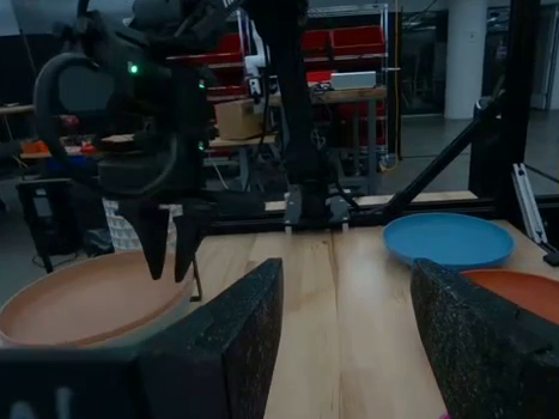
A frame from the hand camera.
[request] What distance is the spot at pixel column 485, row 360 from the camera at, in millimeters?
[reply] The depth is 66 mm.
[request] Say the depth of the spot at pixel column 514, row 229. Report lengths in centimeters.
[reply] The camera is 65.3 cm from the spot at pixel column 514, row 229.
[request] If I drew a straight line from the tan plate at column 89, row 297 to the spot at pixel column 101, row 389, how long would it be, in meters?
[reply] They're about 0.514 m apart.
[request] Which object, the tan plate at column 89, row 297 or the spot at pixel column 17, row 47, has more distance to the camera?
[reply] The spot at pixel column 17, row 47 sits farther back.
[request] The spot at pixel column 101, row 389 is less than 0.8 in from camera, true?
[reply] nope
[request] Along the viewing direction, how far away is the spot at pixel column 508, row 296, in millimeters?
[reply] About 454 mm.
